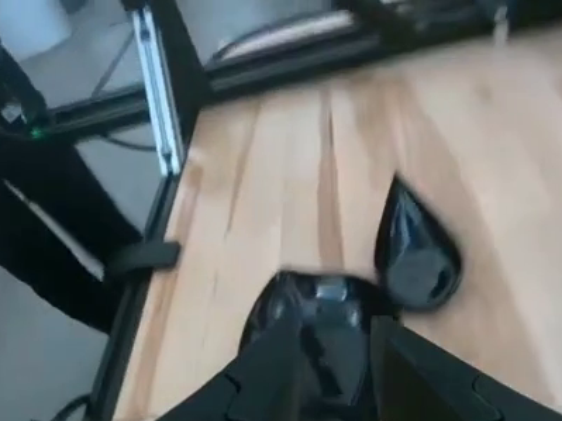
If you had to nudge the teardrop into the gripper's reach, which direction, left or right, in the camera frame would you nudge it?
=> left
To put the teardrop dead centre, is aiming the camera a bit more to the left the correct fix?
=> no
